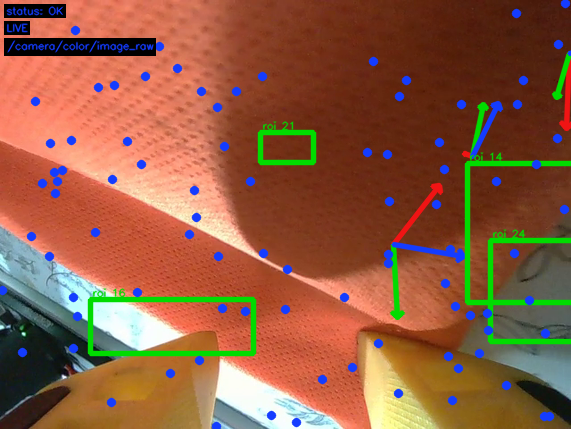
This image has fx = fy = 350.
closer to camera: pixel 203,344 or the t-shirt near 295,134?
The t-shirt near 295,134.
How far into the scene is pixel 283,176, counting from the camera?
0.065 m.
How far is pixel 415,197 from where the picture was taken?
0.060 m.
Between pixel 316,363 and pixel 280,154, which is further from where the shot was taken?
Pixel 316,363.
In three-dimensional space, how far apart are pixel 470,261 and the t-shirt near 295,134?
0.040 m.
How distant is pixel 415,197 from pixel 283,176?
0.024 m.
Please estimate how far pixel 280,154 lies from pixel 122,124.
0.035 m.
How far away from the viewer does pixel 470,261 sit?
0.064 m.
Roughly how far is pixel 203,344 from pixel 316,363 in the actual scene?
0.037 m.
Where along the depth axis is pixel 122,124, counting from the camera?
0.072 m.
